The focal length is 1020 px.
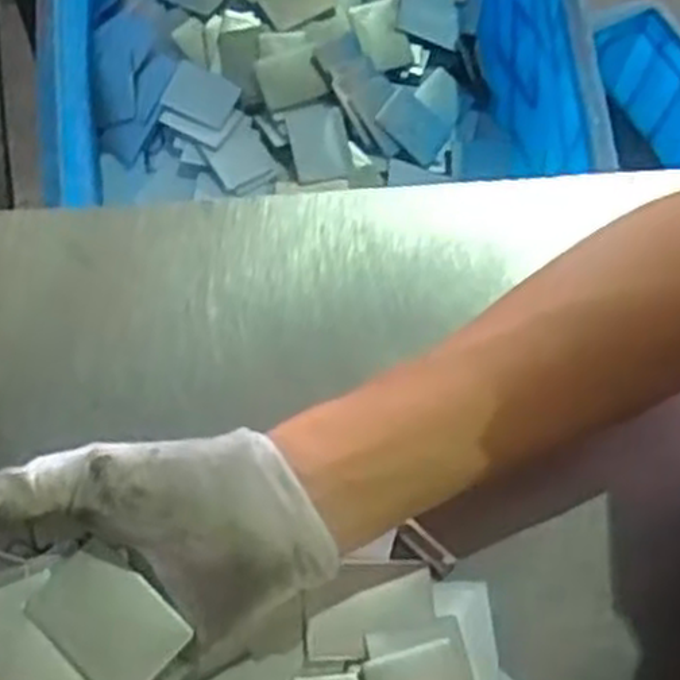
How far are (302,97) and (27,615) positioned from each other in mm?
452

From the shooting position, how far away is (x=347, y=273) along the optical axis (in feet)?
1.42

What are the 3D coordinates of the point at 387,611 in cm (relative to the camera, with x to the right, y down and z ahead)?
(1.8, 10.4, 39.1)

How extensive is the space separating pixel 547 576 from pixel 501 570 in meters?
0.02

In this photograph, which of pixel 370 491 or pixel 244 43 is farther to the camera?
pixel 244 43

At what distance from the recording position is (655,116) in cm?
133.6

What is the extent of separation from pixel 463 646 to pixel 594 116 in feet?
1.09

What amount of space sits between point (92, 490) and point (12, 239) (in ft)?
0.48

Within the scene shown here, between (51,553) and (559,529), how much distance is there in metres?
0.19

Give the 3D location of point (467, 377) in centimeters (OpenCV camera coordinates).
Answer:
(4.2, 1.3, 34.4)

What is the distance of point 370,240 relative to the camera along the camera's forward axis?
432mm

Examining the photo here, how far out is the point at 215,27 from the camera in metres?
0.70

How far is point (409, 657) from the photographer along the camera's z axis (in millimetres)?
362

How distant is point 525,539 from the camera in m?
0.39

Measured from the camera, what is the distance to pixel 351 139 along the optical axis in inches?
27.49

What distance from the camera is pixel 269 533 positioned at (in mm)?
323

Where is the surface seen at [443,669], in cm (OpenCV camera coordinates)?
(3.6, 11.7, 36.2)

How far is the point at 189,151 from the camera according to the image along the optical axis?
2.250 ft

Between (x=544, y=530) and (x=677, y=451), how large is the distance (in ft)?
0.22
